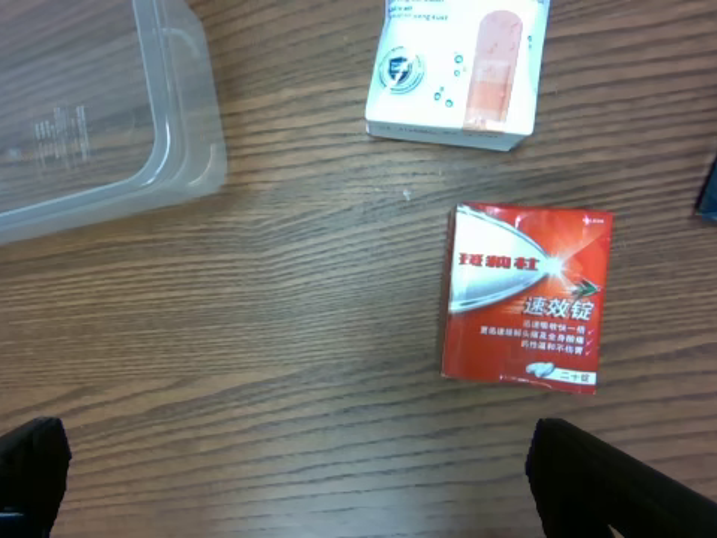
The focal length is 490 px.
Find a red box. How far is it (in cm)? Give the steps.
Location: (526, 271)
Endpoints: (515, 382), (533, 208)
Apparent size = √((533 − 515)² + (382 − 208)²) = 175 px
Real size ≈ 8.4 cm
Depth = focal length × real size ÷ apparent size = 490 × 8.4 ÷ 175 = 23.5 cm
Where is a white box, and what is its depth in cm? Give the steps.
Location: (453, 90)
Endpoints: (376, 59), (538, 77)
Apparent size = √((538 − 376)² + (77 − 59)²) = 163 px
Real size ≈ 7.4 cm
Depth = focal length × real size ÷ apparent size = 490 × 7.4 ÷ 163 = 22.2 cm
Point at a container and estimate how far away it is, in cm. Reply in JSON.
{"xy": [35, 102], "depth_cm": 32.2}
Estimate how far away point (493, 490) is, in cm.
26.4
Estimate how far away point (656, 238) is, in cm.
24.3
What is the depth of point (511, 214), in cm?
23.0
